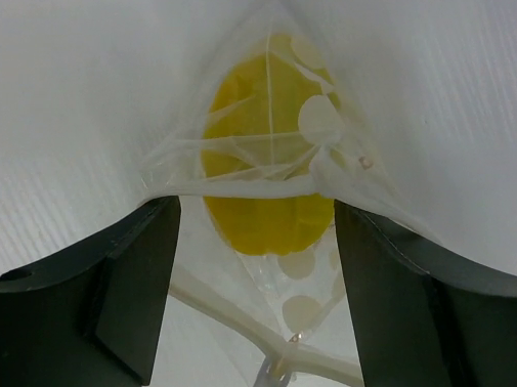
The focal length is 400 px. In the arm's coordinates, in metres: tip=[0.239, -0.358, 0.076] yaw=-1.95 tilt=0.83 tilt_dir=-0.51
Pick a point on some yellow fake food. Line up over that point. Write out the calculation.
Yellow fake food: at (260, 144)
Spot straight below the gripper: (241, 182)
Gap right in the picture ≈ 0.004 m
Gap up in the picture ≈ 0.021 m
Picture right, in the arm's axes = (cos(yaw), sin(yaw)) = (cos(-1.95), sin(-1.95)) = (-0.370, -0.929)
Picture up, in the arm's axes = (-sin(yaw), cos(yaw)) = (0.929, -0.370)
Move = gap right × picture right + gap up × picture up = 0.004 × (-0.370, -0.929) + 0.021 × (0.929, -0.370) = (0.018, -0.011) m
Goal = tip + move = (0.239, -0.358) + (0.018, -0.011) = (0.257, -0.369) m
Length of the move = √(0.018² + (-0.011)²) = 0.021 m
Lined up to begin with (within 0.02 m)? 0.021 ≥ 0.02, so no
